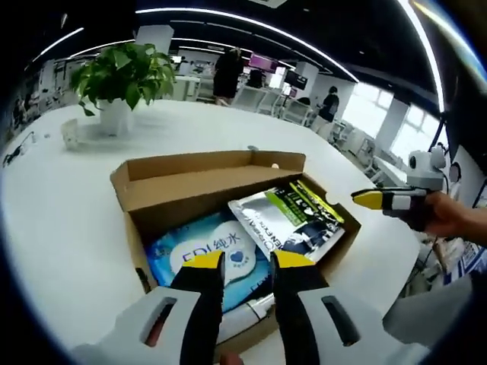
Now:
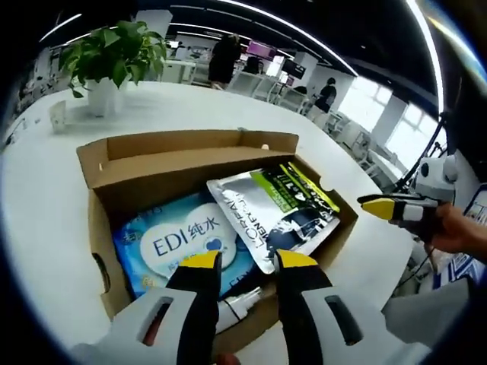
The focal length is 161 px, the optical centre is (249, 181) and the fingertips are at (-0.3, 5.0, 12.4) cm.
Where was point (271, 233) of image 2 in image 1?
[285, 244]
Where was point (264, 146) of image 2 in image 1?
[274, 165]
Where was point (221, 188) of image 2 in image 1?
[241, 207]
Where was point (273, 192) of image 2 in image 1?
[285, 208]
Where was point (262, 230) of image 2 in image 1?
[278, 242]
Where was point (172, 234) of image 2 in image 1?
[200, 248]
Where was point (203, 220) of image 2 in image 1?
[226, 236]
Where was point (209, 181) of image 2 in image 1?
[230, 202]
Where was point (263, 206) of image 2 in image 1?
[277, 221]
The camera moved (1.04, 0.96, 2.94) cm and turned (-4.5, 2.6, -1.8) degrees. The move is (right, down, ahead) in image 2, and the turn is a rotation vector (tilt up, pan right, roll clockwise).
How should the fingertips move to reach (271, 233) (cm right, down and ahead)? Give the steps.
Match in image 1: (285, 244)
Lens distortion: small
Without the rotation = (285, 244) rotated by (4.5, -2.6, 1.8) degrees = (275, 230)
Shift in x = 275 - 271 = 4 px, too small to triangulate
Estimated depth: about 15.7 cm
Right of the camera = (x - centre x) * depth / focal length = (271 - 249) * 15.7 / 161 = 2.1 cm
Down from the camera = (y - centre y) * depth / focal length = (233 - 181) * 15.7 / 161 = 5.1 cm
From the fingertips = (right, down, depth) - fingertips = (2.1, 5.1, 15.7) - (-0.3, 5.0, 12.4) = (2.4, 0.1, 3.3) cm
Between the fingers? no
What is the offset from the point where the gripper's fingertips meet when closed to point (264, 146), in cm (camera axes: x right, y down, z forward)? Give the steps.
Match in image 1: (274, 165)
Lens distortion: small
Without the rotation = (274, 165) rotated by (4.5, -2.6, 1.8) degrees = (267, 153)
Shift in y = 153 - 146 = 7 px, too small to triangulate
Estimated depth: about 32.5 cm
Right of the camera: about 3.1 cm
Down from the camera: about -7.2 cm
From the fingertips = (right, down, depth) - fingertips = (3.1, -7.2, 32.5) - (-0.3, 5.0, 12.4) = (3.4, -12.2, 20.1) cm
Between the fingers? no
